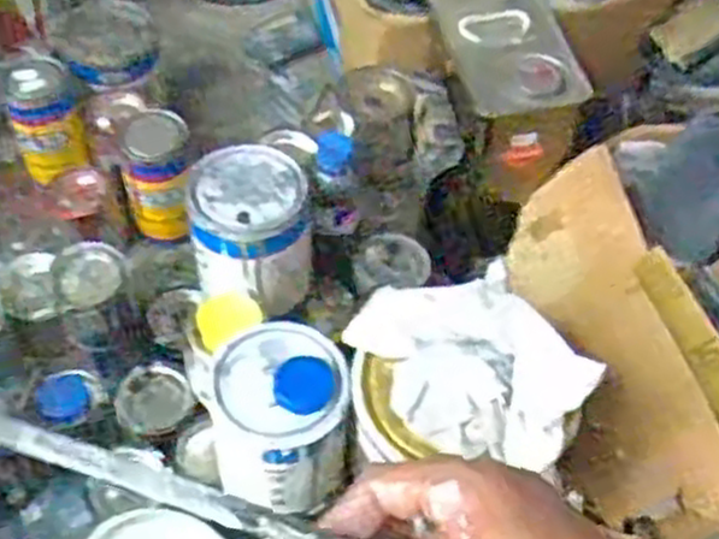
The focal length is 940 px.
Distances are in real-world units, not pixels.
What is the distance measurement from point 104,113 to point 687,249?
604 mm

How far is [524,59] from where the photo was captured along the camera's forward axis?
79.7cm

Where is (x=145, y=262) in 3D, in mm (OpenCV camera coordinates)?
(-225, -7, 979)

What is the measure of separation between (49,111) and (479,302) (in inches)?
20.49

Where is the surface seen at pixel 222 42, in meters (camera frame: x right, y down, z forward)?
(-0.170, -0.280, 1.169)

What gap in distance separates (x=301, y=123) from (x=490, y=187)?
0.344m

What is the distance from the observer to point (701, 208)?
90.1cm

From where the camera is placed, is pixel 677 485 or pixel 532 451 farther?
pixel 677 485

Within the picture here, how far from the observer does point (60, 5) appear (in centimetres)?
107.6

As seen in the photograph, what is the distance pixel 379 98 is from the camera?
869mm

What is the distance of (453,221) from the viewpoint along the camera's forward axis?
88.3cm

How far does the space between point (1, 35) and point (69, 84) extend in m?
0.210

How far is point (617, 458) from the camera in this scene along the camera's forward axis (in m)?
0.773

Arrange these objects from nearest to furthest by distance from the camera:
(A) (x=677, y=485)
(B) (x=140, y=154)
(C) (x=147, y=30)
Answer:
(A) (x=677, y=485) → (B) (x=140, y=154) → (C) (x=147, y=30)

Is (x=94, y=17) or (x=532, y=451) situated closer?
(x=532, y=451)

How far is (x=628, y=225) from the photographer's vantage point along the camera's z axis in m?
0.791

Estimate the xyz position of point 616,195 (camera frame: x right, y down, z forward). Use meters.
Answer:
(0.214, -0.061, 0.795)

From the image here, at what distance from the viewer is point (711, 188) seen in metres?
0.898

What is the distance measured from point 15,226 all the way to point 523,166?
1.778ft

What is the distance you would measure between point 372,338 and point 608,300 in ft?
0.738

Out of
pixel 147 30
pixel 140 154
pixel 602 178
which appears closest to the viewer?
pixel 602 178

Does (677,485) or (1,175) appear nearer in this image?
(677,485)

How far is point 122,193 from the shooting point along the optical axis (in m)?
0.971
